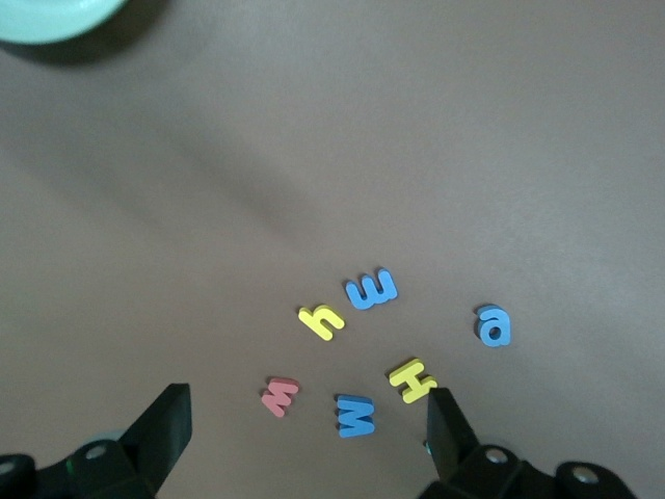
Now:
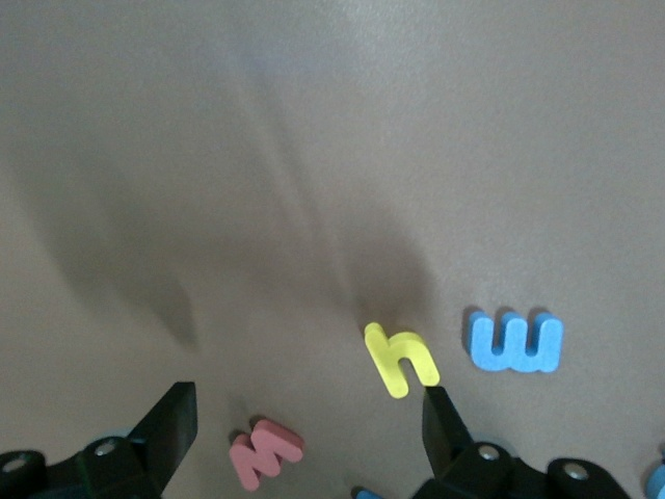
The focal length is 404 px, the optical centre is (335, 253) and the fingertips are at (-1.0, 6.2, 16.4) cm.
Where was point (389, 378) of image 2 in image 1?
[319, 331]
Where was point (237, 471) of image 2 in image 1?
[269, 408]
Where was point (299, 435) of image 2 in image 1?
[294, 378]
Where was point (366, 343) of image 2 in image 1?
[300, 318]
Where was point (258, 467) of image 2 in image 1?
[279, 403]
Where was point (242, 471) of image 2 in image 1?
[272, 408]
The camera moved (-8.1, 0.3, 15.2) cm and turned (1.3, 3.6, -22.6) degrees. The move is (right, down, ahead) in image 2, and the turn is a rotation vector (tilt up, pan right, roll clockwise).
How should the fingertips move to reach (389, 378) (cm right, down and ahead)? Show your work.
In image 1: (319, 331)
Lens distortion: small
Corrected for the turn = (319, 331) rotated by (-1.3, -3.6, 22.6) degrees = (263, 324)
Parallax in x = 263 - 389 = -126 px
Pixels from centre = 263 - 335 = -72 px
Depth = (focal length · move right - pixels from centre · move ahead) / parallax = (404 · (-8.1) - (-72) · 15.2) / (-126) = (-3272.4 - (-1094.4)) / (-126) = -2178 / (-126) = 17.3 cm
Right of the camera = (x - centre x) · depth / focal length = (389 - 335) · 17.3 / 404 = 2.3 cm
Down from the camera = (y - centre y) · depth / focal length = (378 - 253) · 17.3 / 404 = 5.4 cm
From the fingertips = (right, down, depth) - fingertips = (2.3, 5.4, 17.3) - (-1.0, 6.2, 16.4) = (3.3, -0.8, 0.9) cm
Between the fingers? maybe
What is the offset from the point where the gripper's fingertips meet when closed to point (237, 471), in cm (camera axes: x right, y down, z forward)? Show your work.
In image 1: (269, 408)
Lens distortion: small
Corrected for the turn = (269, 408) rotated by (-1.3, -3.6, 22.6) degrees = (185, 378)
Parallax in y = 378 - 471 = -93 px
Pixels from centre = 378 - 253 = 125 px
Depth = (focal length · move down - pixels from centre · move ahead) / parallax = (404 · 0.3 - 125 · 15.2) / (-93) = (121.2 - 1900) / (-93) = -1778.8 / (-93) = 19.1 cm
Right of the camera = (x - centre x) · depth / focal length = (237 - 335) · 19.1 / 404 = -4.6 cm
Down from the camera = (y - centre y) · depth / focal length = (471 - 253) · 19.1 / 404 = 10.3 cm
From the fingertips = (right, down, depth) - fingertips = (-4.6, 10.3, 19.1) - (-1.0, 6.2, 16.4) = (-3.6, 4.1, 2.7) cm
Between the fingers? no
